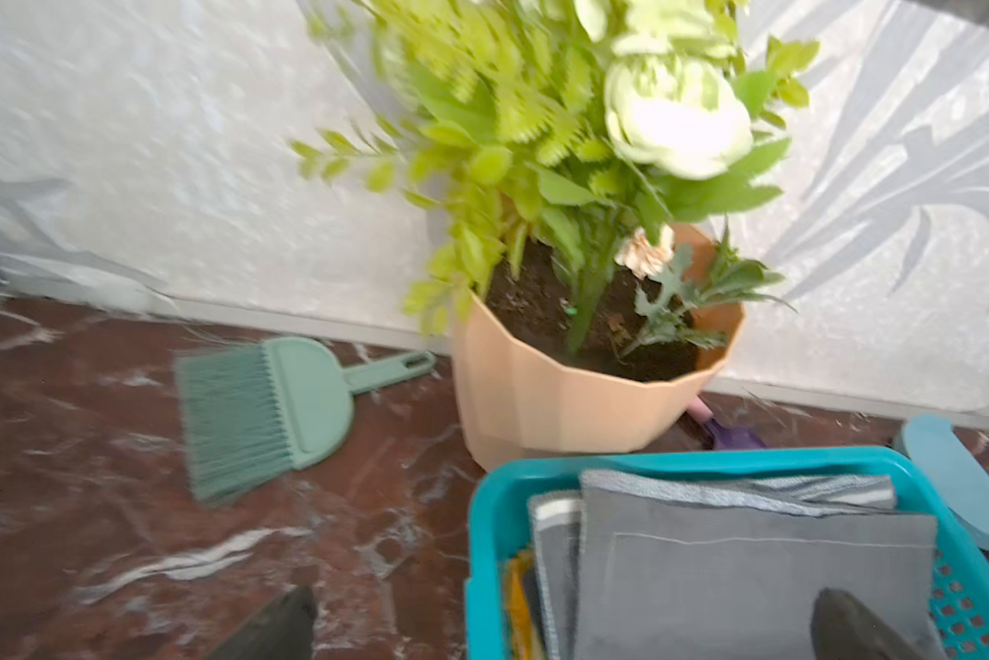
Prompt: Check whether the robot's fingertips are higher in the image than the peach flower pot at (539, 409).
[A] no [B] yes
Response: [A]

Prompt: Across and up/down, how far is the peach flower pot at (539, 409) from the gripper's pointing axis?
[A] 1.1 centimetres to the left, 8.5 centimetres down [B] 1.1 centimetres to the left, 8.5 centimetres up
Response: [A]

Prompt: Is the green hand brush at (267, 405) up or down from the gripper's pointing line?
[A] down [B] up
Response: [A]

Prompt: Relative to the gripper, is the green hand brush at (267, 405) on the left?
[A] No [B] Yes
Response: [B]

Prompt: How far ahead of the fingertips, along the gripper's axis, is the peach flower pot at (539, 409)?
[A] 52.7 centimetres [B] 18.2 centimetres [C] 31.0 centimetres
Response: [B]

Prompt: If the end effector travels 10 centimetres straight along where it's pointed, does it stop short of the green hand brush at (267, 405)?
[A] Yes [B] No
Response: [A]

